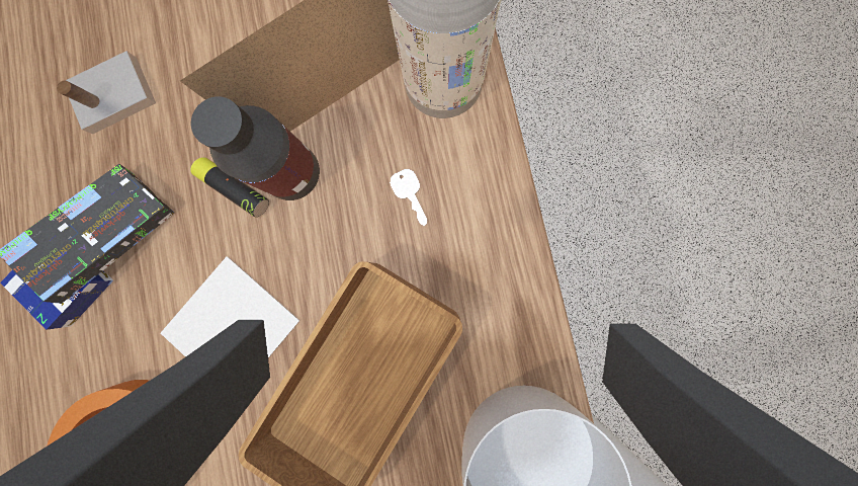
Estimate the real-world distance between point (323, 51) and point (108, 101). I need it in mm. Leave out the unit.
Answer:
210
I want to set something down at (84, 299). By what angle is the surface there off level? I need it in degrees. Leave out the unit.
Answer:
90
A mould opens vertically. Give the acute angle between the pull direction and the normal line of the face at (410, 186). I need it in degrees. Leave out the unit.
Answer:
1
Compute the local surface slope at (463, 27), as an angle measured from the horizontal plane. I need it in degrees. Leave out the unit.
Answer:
89
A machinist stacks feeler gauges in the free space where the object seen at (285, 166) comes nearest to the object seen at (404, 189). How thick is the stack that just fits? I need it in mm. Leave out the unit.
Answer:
62
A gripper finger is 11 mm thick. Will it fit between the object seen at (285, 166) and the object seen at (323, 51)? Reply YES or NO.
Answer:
NO
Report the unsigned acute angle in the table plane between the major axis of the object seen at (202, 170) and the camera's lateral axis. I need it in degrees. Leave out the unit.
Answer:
34
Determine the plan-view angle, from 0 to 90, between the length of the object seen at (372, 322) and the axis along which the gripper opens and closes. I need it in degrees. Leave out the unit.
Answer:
59
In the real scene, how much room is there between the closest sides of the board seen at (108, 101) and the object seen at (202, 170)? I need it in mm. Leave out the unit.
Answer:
77
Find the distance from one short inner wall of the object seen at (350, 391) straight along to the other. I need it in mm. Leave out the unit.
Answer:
156
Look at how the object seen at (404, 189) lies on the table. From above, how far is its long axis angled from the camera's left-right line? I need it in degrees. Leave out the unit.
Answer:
64
